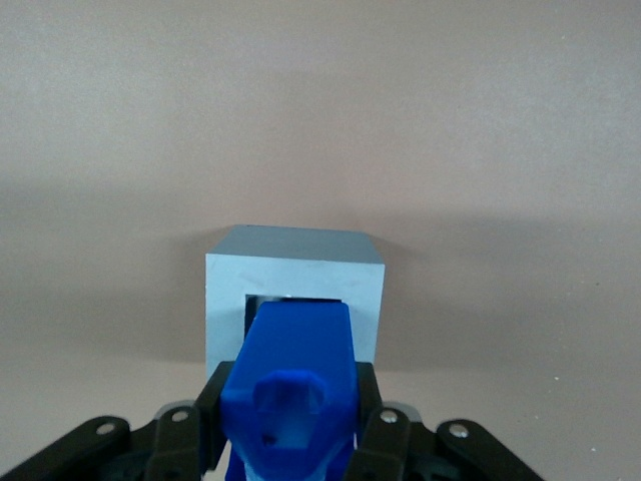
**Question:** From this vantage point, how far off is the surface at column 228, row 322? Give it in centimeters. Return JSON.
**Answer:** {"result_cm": 19.1}

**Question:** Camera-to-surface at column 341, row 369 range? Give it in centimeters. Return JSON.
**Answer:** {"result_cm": 13.8}

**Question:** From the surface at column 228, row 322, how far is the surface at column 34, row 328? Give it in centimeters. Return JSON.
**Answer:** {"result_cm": 18.5}

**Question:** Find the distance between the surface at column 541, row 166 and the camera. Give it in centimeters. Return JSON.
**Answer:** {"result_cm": 26.9}

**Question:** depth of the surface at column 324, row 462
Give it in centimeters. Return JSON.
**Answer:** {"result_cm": 11.7}

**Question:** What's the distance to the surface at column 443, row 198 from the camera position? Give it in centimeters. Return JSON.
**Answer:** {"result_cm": 27.1}

